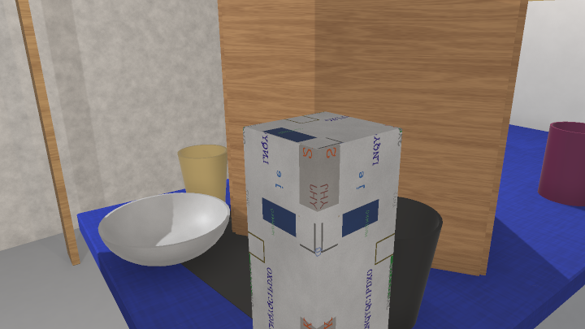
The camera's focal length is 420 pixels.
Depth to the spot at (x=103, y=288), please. 2.001 metres from the camera.
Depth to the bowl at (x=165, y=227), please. 0.551 metres from the camera.
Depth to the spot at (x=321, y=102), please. 0.453 metres from the camera.
